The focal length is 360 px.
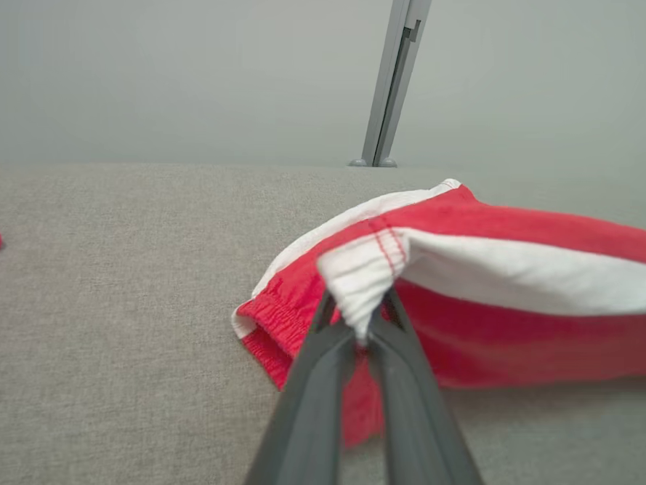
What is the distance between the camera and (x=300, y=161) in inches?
28.86

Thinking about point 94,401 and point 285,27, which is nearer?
point 94,401

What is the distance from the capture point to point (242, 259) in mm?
284

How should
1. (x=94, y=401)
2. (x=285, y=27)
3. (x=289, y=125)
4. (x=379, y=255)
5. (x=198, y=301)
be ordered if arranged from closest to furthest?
(x=379, y=255) < (x=94, y=401) < (x=198, y=301) < (x=285, y=27) < (x=289, y=125)

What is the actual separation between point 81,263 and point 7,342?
0.219 feet

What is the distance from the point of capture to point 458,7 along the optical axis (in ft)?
1.979

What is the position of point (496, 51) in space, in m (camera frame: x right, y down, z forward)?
(0.337, -0.373, 0.660)

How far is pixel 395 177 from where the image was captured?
0.435 m

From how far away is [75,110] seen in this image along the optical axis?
607 mm

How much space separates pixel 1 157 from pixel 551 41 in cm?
101.6

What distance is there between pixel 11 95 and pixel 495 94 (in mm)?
847

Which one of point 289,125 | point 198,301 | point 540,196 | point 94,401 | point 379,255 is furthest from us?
point 289,125

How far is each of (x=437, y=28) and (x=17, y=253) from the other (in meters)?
0.674

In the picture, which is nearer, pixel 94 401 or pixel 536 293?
pixel 536 293

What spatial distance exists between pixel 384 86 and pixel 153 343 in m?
0.611

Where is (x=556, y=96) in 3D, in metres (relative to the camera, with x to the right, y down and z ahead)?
(0.519, -0.329, 0.736)

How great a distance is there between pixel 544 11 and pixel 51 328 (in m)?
0.855

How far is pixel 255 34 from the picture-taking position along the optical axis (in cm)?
58.0

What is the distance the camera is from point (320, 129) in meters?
0.701

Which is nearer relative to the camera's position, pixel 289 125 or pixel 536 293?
pixel 536 293

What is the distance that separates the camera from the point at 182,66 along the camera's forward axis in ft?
1.944

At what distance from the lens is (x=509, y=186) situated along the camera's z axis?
471 millimetres

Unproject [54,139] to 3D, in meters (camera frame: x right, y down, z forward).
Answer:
(-0.437, -0.169, 0.627)
